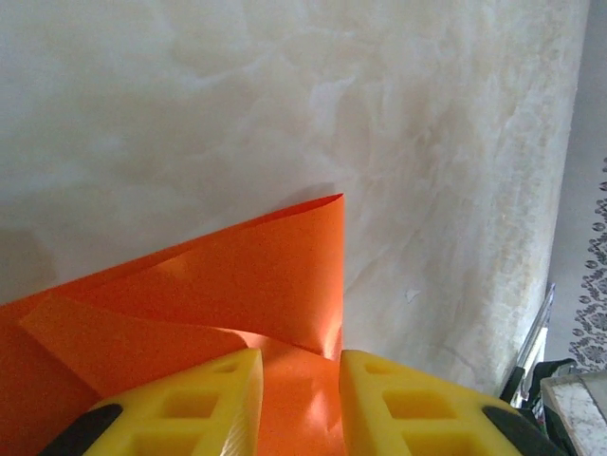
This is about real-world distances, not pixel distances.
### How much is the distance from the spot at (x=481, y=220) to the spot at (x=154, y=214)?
220 mm

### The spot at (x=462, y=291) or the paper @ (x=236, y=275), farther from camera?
the spot at (x=462, y=291)

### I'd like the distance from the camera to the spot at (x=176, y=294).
76 mm

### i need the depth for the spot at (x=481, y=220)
237 mm

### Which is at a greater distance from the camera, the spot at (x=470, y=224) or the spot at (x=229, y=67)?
the spot at (x=470, y=224)

